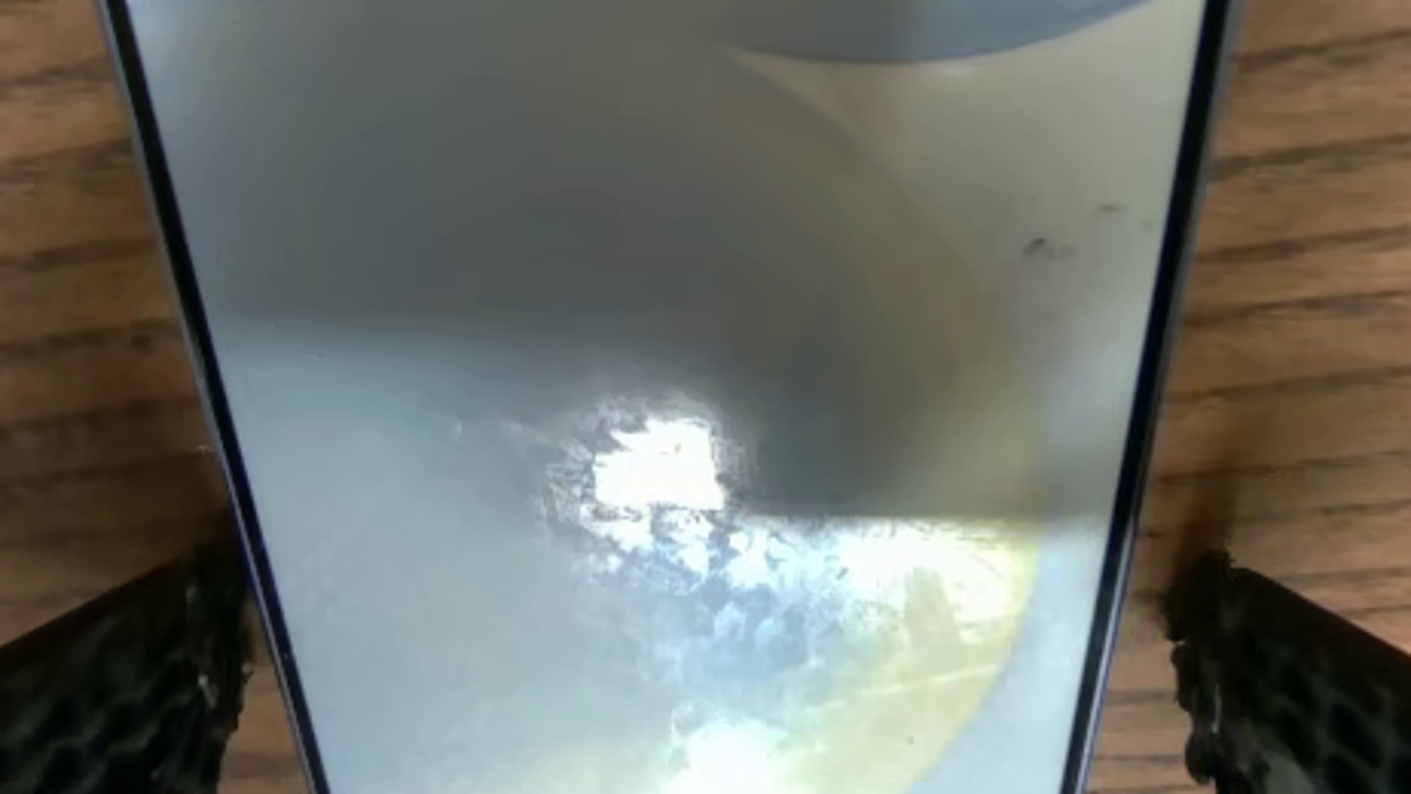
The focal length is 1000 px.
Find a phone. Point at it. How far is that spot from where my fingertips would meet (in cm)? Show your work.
Where the fingertips would meet: at (710, 610), depth ≈ 9.5 cm
Phone: at (667, 29), depth ≈ 6.6 cm
Forward = object depth - fingertip depth = 6.6 - 9.5 = -2.9 cm
Right of the fingertips ≈ -0.3 cm
Down from the fingertips ≈ -4.9 cm
Distance = sqrt(forward^2 + right^2 + down^2) = sqrt((-2.9)^2 + (-0.3)^2 + (-4.9)^2) = 5.7 cm
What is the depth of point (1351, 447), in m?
0.09
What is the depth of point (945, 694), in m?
0.09
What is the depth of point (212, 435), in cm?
8.8
